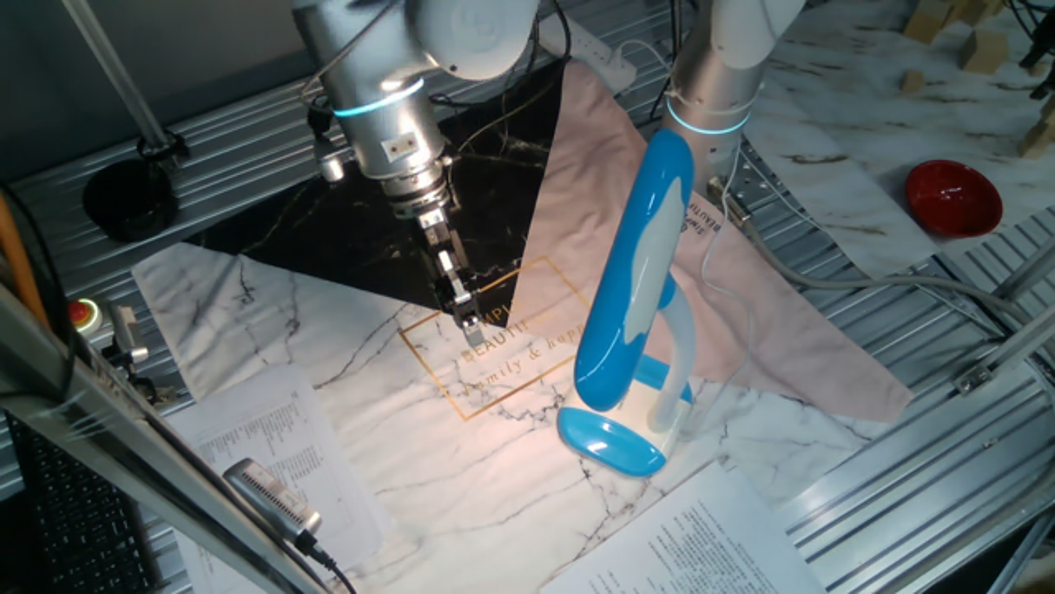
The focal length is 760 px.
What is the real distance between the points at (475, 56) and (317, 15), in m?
0.179
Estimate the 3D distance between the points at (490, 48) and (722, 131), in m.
0.550
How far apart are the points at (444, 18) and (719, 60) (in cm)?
48.2
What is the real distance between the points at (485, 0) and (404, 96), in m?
0.167
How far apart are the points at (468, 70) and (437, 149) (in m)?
0.161
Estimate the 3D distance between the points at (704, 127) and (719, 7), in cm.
21.5
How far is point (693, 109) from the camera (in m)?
1.082
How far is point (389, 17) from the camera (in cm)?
71.9
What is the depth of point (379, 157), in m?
0.790
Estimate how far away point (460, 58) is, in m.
0.656
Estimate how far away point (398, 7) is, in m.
0.714
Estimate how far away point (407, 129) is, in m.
0.783
